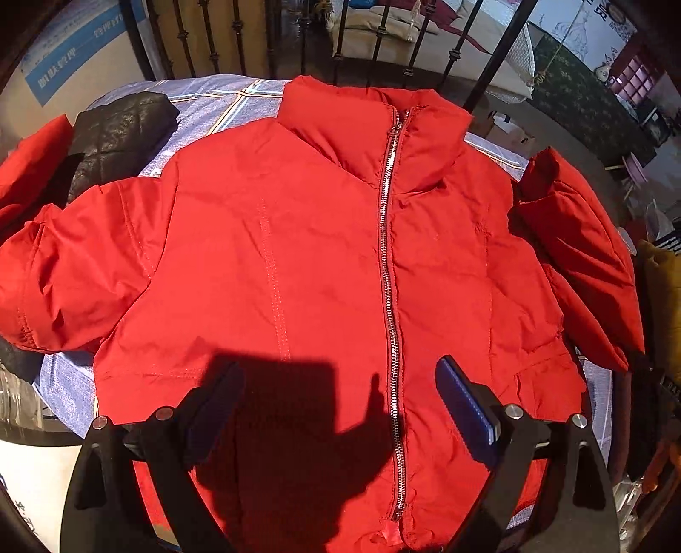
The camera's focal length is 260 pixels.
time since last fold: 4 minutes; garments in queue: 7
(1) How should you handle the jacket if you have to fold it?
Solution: Grip the fabric gently, avoiding the zip.
(2) From the camera's point of view, is the spot at (135, 278) more than 4 inches away?
Solution: Yes.
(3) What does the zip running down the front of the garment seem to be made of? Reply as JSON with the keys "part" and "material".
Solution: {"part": "zip", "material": "metal"}
(4) Is the spot at (422, 200) nearer the camera than the spot at (408, 400), or is it the reverse?
Solution: The spot at (408, 400).
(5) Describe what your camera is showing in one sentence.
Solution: A red high-collared jacket lies spread out on a bluish striped cloth, with a dark quilted item beside it, black bars behind it and two dark gripper fingers in the foreground.
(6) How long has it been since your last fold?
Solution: 4 minutes
(7) Which object has the greater depth, the red zip-up jacket seen at (323, 264) or the blue plaid cloth seen at (221, 99)?
Solution: The blue plaid cloth.
